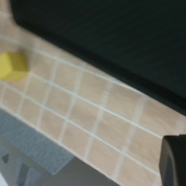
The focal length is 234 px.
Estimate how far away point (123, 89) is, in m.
0.290
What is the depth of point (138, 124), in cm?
28.0
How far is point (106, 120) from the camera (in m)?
0.304
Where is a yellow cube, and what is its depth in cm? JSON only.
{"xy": [11, 66], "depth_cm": 36.4}
